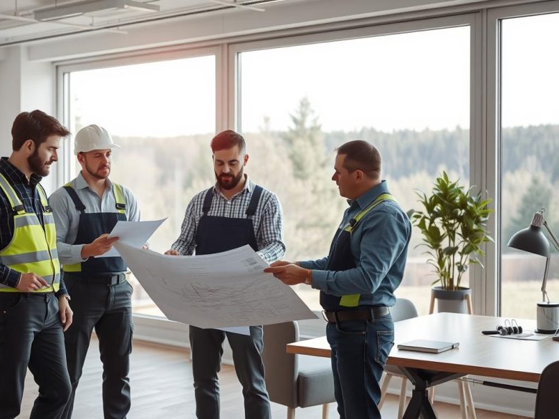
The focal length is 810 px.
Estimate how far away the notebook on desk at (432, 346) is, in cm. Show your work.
Endpoints: (399, 344), (457, 348)
Actual size ≈ 23.6 cm
Apparent size = sqrt((457 - 399)^2 + (348 - 344)^2) = 58 px
Distance = focal length * actual size / apparent size = 810 * 23.6 / 58 = 329.6 cm
